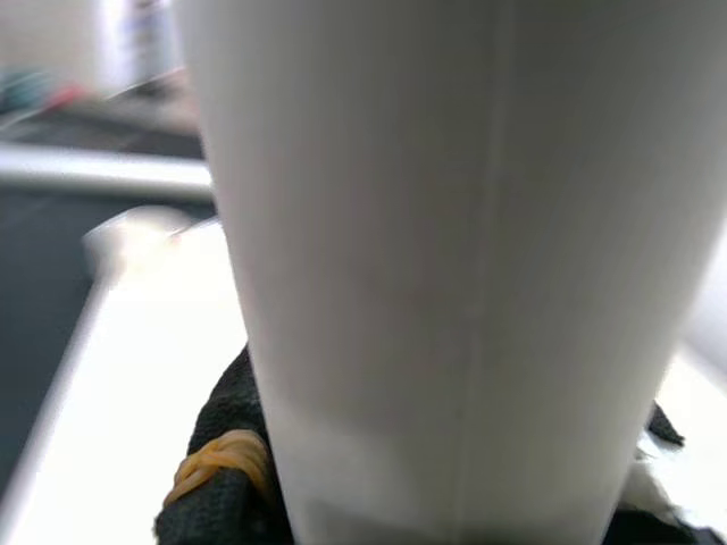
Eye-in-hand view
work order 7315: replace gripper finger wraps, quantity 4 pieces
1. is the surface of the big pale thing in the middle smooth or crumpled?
smooth
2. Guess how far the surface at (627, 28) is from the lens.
36mm.
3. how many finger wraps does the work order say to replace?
the work order says to replace 4 pieces.
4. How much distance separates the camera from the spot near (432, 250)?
45mm.
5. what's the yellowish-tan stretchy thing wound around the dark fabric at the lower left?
it's a rubber band.
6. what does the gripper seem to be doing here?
holding a pale, cup-like object
